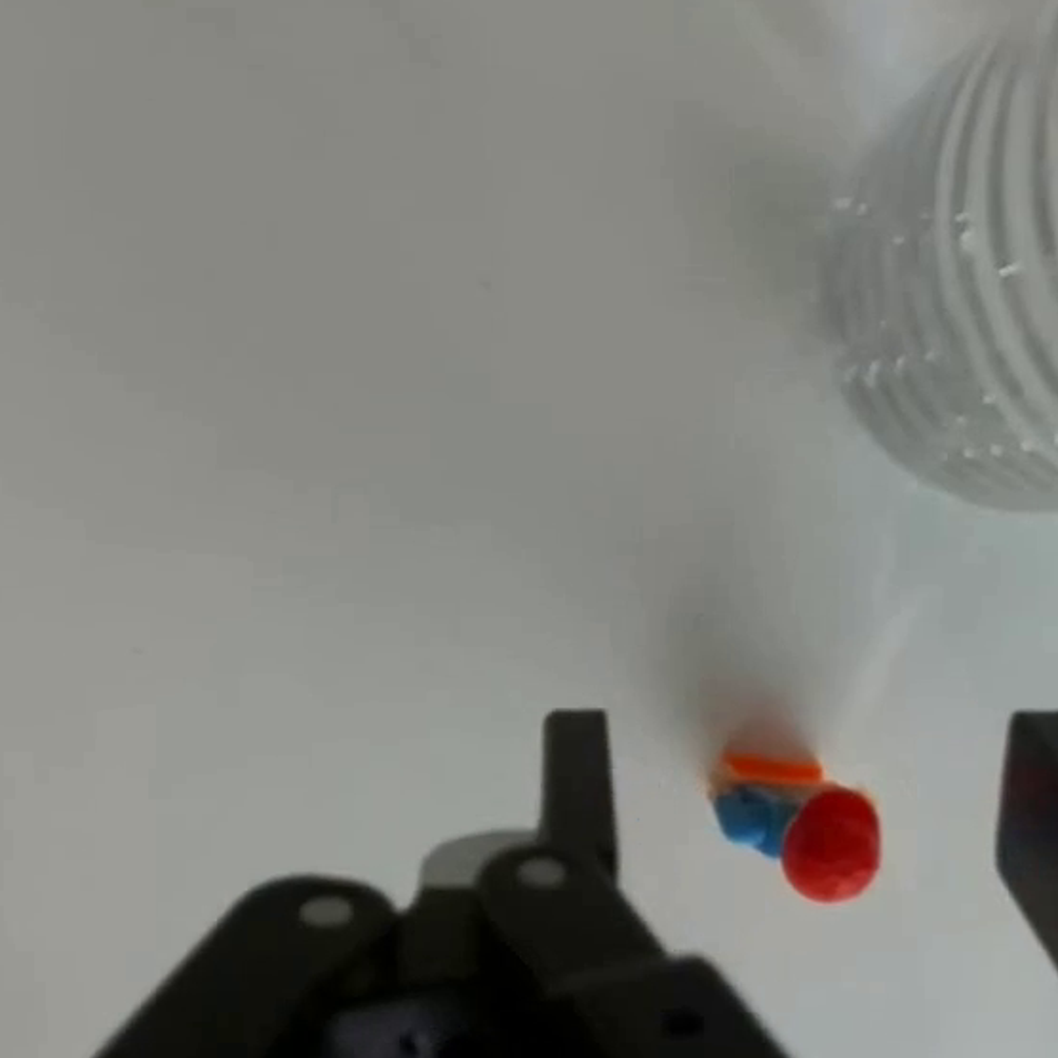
What gripper opening do I need for the small toy @ (792,815) in centimeters?
Roughly 1.3 centimetres.
I want to know how far the small toy @ (792,815) is from the camera. Use centimeters.
Roughly 18.3 centimetres.
